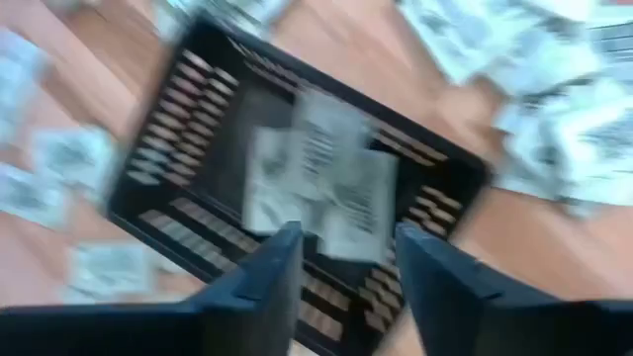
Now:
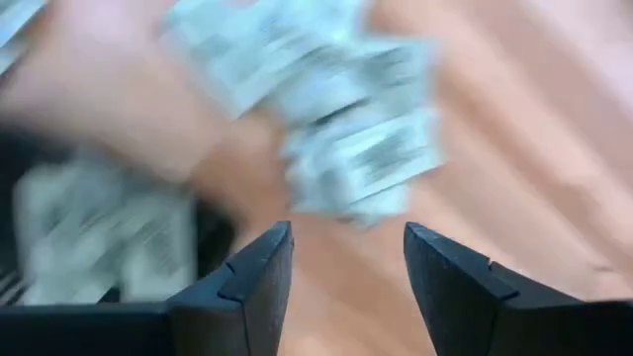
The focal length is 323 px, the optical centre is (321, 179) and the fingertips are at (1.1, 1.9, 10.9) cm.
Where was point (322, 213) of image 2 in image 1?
[531, 192]
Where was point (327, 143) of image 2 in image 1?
[548, 118]
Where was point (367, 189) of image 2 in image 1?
[593, 171]
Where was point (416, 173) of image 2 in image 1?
out of view
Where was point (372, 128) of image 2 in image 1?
[602, 104]
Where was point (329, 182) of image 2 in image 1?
[548, 160]
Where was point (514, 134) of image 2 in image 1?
out of view
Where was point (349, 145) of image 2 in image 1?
[574, 121]
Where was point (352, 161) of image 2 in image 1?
[578, 139]
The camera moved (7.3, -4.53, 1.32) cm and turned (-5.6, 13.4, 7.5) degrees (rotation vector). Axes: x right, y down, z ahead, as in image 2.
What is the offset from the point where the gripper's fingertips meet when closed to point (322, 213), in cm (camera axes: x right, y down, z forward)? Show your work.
Match in image 1: (531, 192)
Lens distortion: small
With the camera's turn undone = (531, 192) rotated by (5.6, -13.4, -7.5) degrees = (435, 141)
Shift in x = 435 - 322 = 113 px
Pixels from centre = 435 - 321 = 114 px
Depth = (focal length * move right - pixels from centre * move ahead) / shift = (323 * 7.3 - 114 * 1.32) / 113 = (2357.9 - 150.48) / 113 = 2207.42 / 113 = 19.5 cm
Right of the camera = (x - centre x) * depth / focal length = (322 - 321) * 19.5 / 323 = 0.1 cm
Down from the camera = (y - centre y) * depth / focal length = (213 - 179) * 19.5 / 323 = 2.1 cm
From the fingertips = (right, down, depth) - fingertips = (0.1, 2.1, 19.5) - (1.1, 1.9, 10.9) = (-1.0, 0.2, 8.6) cm
Between the fingers? no
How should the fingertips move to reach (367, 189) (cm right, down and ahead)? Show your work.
Match in image 1: (593, 171)
Lens distortion: small
With the camera's turn undone = (593, 171) rotated by (5.6, -13.4, -7.5) degrees = (481, 116)
Shift in x = 481 - 367 = 114 px
Pixels from centre = 481 - 321 = 160 px
Depth = (focal length * move right - pixels from centre * move ahead) / shift = (323 * 7.3 - 160 * 1.32) / 114 = (2357.9 - 211.2) / 114 = 2146.7 / 114 = 18.8 cm
Right of the camera = (x - centre x) * depth / focal length = (367 - 321) * 18.8 / 323 = 2.7 cm
Down from the camera = (y - centre y) * depth / focal length = (189 - 179) * 18.8 / 323 = 0.6 cm
From the fingertips = (right, down, depth) - fingertips = (2.7, 0.6, 18.8) - (1.1, 1.9, 10.9) = (1.6, -1.3, 7.9) cm
Between the fingers? no
